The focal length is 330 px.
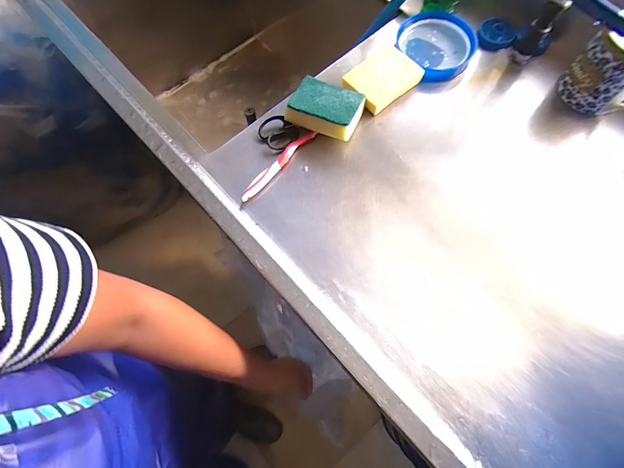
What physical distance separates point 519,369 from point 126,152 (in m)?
0.993

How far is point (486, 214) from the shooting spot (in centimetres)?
48.3

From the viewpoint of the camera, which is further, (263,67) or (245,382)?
(263,67)

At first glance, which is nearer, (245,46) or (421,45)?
(421,45)

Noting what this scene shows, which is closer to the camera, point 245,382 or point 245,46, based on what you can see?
point 245,382

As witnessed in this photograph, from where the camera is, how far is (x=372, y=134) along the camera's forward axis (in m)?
0.489

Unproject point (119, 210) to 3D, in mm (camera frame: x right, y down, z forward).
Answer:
(-663, -82, 1130)

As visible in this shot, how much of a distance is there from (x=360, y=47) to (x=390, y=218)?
311mm

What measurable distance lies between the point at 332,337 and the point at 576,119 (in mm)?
490

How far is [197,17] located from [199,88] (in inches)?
6.81

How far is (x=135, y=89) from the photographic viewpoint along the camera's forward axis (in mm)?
555

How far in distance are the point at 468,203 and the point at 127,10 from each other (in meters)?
0.854

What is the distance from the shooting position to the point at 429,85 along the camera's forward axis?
516 millimetres

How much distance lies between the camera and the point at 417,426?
0.355m

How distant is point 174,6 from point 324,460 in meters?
1.392

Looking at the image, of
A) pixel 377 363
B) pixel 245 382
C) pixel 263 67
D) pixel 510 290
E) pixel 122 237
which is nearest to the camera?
pixel 377 363

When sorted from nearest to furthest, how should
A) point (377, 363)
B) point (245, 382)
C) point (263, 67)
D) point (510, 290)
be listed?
point (377, 363) → point (510, 290) → point (245, 382) → point (263, 67)

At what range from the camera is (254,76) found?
93.6cm

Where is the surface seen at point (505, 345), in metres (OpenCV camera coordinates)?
(0.237, 0.136, 0.401)

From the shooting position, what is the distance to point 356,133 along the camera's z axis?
1.630 feet

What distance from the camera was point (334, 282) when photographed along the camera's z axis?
41.7cm

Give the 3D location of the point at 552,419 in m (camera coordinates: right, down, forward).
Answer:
(0.267, 0.206, 0.363)

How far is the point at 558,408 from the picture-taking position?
36.8 centimetres
